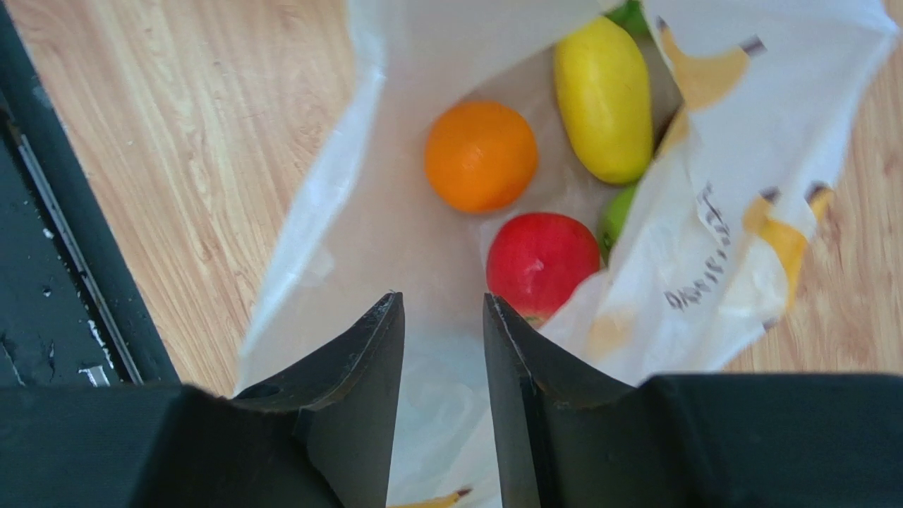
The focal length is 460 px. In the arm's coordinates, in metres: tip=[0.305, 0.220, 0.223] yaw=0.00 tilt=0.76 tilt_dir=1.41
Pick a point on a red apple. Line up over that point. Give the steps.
Red apple: at (544, 259)
Going straight down, the gripper lands at: (408, 238)
Gap right in the picture: about 0.084 m
Gap up in the picture: about -0.009 m
Picture right, in the arm's axes = (cos(yaw), sin(yaw)) = (cos(0.00), sin(0.00)) = (1.000, 0.000)
Picture up, in the arm's axes = (-sin(yaw), cos(yaw)) = (0.000, 1.000)
Move = gap right * picture right + gap up * picture up = 0.084 * (1.000, 0.000) + (-0.009) * (0.000, 1.000) = (0.084, -0.009) m
New position = tip + move = (0.305, 0.220) + (0.084, -0.009) = (0.389, 0.211) m
Distance to move = sqrt(0.084^2 + (-0.009)^2) = 0.084 m
Lined up before the move (within 0.02 m)? 0.084 >= 0.02, so no
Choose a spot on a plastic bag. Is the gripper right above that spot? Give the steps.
Plastic bag: at (772, 61)
Going straight down, the gripper lands at: (408, 238)
Gap right in the picture: about 0.141 m
Gap up in the picture: about 0.088 m
Picture right, in the arm's axes = (cos(yaw), sin(yaw)) = (cos(0.00), sin(0.00)) = (1.000, 0.000)
Picture up, in the arm's axes = (-sin(yaw), cos(yaw)) = (0.000, 1.000)
Move = gap right * picture right + gap up * picture up = 0.141 * (1.000, 0.000) + 0.088 * (0.000, 1.000) = (0.141, 0.088) m
New position = tip + move = (0.305, 0.220) + (0.141, 0.088) = (0.446, 0.308) m
Distance to move = sqrt(0.141^2 + 0.088^2) = 0.166 m
Lined up (within 0.02 m)? 0.166 >= 0.02, so no
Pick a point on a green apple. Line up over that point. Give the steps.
Green apple: at (612, 219)
Going straight down, the gripper lands at: (408, 238)
Gap right in the picture: about 0.147 m
Gap up in the picture: about 0.014 m
Picture right, in the arm's axes = (cos(yaw), sin(yaw)) = (cos(0.00), sin(0.00)) = (1.000, 0.000)
Picture up, in the arm's axes = (-sin(yaw), cos(yaw)) = (0.000, 1.000)
Move = gap right * picture right + gap up * picture up = 0.147 * (1.000, 0.000) + 0.014 * (0.000, 1.000) = (0.147, 0.014) m
New position = tip + move = (0.305, 0.220) + (0.147, 0.014) = (0.452, 0.234) m
Distance to move = sqrt(0.147^2 + 0.014^2) = 0.148 m
Lined up before the move (within 0.02 m)? 0.148 >= 0.02, so no
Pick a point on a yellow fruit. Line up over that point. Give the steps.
Yellow fruit: at (600, 64)
Going straight down, the gripper lands at: (408, 238)
Gap right in the picture: about 0.127 m
Gap up in the picture: about 0.119 m
Picture right, in the arm's axes = (cos(yaw), sin(yaw)) = (cos(0.00), sin(0.00)) = (1.000, 0.000)
Picture up, in the arm's axes = (-sin(yaw), cos(yaw)) = (0.000, 1.000)
Move = gap right * picture right + gap up * picture up = 0.127 * (1.000, 0.000) + 0.119 * (0.000, 1.000) = (0.127, 0.119) m
New position = tip + move = (0.305, 0.220) + (0.127, 0.119) = (0.432, 0.339) m
Distance to move = sqrt(0.127^2 + 0.119^2) = 0.174 m
Lined up before the move (within 0.02 m)? 0.174 >= 0.02, so no
